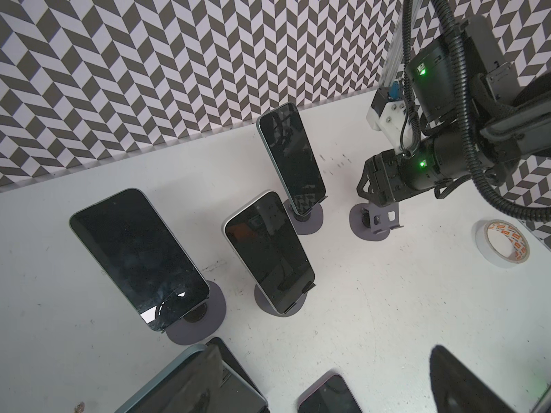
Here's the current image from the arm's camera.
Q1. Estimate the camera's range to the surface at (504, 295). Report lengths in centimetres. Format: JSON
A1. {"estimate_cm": 33.3}

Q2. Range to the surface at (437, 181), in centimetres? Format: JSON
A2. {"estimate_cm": 24.5}

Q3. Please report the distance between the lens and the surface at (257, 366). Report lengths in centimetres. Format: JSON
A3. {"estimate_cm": 31.4}

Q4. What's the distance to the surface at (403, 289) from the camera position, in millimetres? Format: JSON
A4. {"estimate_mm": 353}

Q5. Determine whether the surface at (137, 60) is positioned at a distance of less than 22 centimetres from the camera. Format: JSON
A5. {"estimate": false}

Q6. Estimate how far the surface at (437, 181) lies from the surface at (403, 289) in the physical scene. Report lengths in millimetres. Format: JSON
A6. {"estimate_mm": 197}

